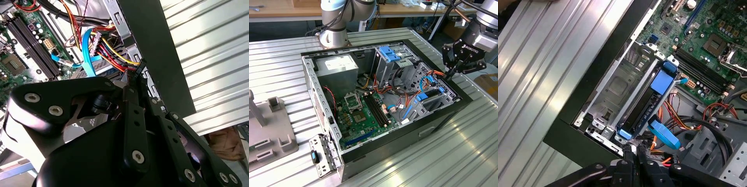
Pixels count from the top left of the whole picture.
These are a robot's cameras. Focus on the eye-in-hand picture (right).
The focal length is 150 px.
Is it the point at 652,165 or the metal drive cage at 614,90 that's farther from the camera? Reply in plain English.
Seen from the camera, of the point at 652,165 and the metal drive cage at 614,90 the further one is the metal drive cage at 614,90.
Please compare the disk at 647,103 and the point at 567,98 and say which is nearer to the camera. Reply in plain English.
Of the point at 567,98 and the disk at 647,103, the one nearer the lens is the disk at 647,103.
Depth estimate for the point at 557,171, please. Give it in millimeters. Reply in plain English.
The camera is separated from the point at 557,171 by 368 mm.
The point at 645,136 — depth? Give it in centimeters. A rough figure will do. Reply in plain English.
From where the picture was taken, the point at 645,136 is about 30 cm away.
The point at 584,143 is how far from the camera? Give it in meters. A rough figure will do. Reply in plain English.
In this image, the depth of the point at 584,143 is roughly 0.19 m.
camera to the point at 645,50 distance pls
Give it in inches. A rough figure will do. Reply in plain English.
In camera coordinates, the point at 645,50 has a depth of 9 in.
